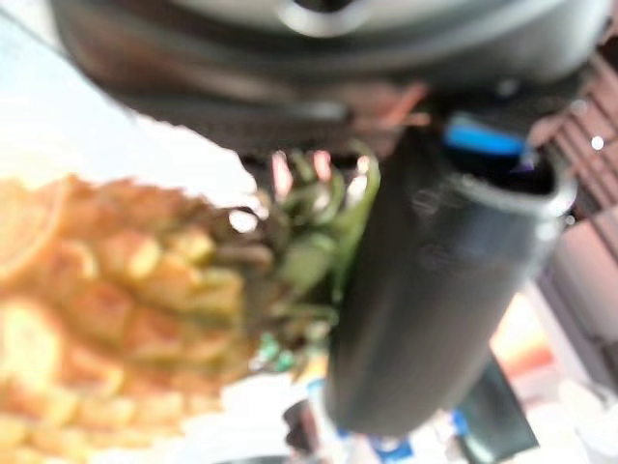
Point (9, 404) is at a depth of 8.0 centimetres.
Point (265, 106) is at a depth of 5.2 centimetres.
Point (265, 106) lies at a distance from point (374, 330) of about 5.6 centimetres.
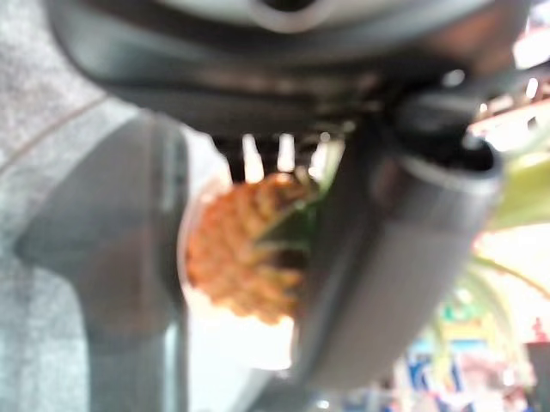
Point (516, 226) is at a depth of 9.5 centimetres.
Point (227, 239) is at a depth of 10.7 centimetres.
Point (516, 226) lies at a distance from point (271, 197) of about 9.1 centimetres.
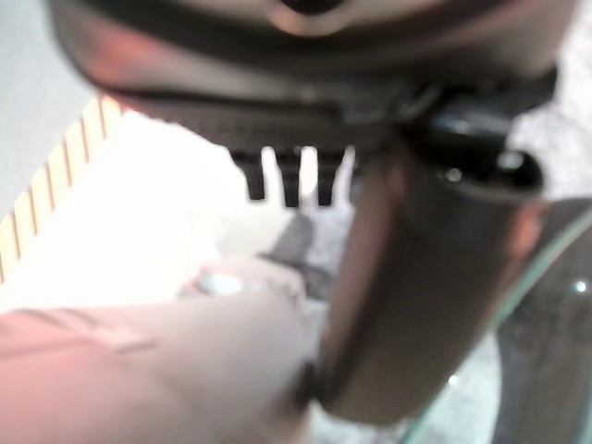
Point (440, 241) is at a depth of 5.8 centimetres.
Point (29, 327) is at a depth of 9.3 centimetres.
Point (153, 339) lies at a distance from point (440, 241) of about 10.6 centimetres.
